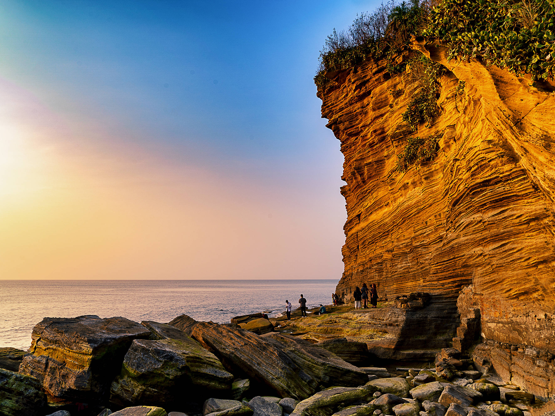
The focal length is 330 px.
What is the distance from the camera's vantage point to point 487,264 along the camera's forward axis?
38.9 ft

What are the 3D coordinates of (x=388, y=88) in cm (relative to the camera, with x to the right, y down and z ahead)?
(666, -722, 2024)

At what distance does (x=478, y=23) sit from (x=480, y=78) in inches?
65.0

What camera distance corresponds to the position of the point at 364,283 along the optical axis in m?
22.0

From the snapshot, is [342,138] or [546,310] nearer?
[546,310]

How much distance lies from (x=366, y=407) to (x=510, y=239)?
269 inches

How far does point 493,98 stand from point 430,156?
7.01m

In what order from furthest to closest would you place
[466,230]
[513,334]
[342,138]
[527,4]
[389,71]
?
[342,138], [389,71], [466,230], [513,334], [527,4]

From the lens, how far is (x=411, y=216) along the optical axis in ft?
57.2

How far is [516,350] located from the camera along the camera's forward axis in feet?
33.6

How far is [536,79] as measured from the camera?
8.05 metres

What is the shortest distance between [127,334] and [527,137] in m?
11.7

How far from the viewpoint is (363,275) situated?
23.0 m

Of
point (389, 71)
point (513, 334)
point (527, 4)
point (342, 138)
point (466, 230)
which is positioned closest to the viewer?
point (527, 4)

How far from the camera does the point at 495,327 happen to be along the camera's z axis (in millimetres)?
11412

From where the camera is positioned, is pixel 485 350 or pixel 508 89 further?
pixel 485 350

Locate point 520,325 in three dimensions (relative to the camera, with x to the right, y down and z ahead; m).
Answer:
(7.29, 3.55, 10.22)

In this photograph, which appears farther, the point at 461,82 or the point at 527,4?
the point at 461,82

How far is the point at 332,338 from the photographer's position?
15304mm

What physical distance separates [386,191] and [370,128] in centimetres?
430

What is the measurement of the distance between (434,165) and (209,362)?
1294cm

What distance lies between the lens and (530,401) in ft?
28.6

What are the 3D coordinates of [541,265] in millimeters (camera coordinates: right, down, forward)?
(7433, 1626, 9603)
